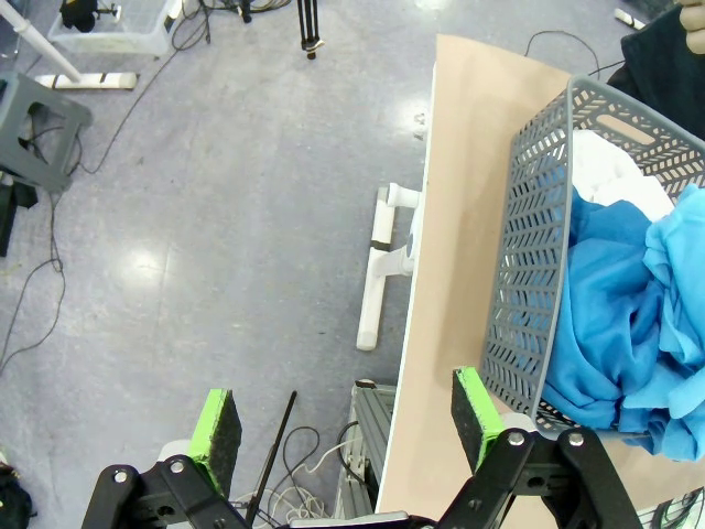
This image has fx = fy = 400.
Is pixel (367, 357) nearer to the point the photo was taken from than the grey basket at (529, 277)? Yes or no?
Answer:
No.
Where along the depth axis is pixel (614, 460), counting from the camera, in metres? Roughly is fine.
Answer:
About 0.41 metres.
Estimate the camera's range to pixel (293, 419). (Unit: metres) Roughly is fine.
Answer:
Depth: 1.24 metres.
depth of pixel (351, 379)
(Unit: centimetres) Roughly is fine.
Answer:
The depth is 126 centimetres.
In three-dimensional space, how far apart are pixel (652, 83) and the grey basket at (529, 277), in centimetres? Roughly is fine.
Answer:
That's roughly 63 centimetres.
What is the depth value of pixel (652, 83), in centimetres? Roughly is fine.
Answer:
Roughly 57 centimetres.
